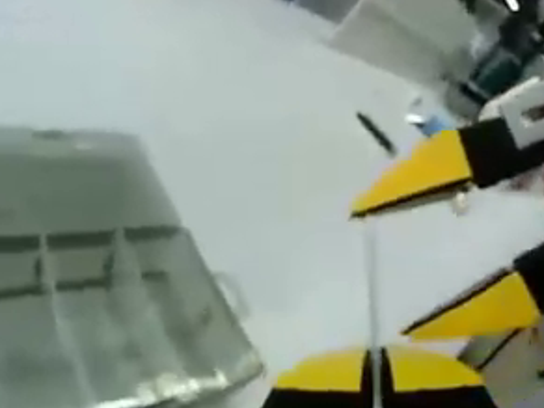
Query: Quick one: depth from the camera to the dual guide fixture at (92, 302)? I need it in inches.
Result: 9.7 inches.
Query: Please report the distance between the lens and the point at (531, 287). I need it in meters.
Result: 0.117 meters.
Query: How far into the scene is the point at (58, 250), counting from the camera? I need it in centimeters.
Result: 22.6 centimeters.
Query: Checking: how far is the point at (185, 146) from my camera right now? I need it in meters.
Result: 0.422 meters.
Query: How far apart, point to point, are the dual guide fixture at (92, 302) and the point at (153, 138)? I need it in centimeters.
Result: 20.5 centimeters.
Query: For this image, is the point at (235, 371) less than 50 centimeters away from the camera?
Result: Yes.
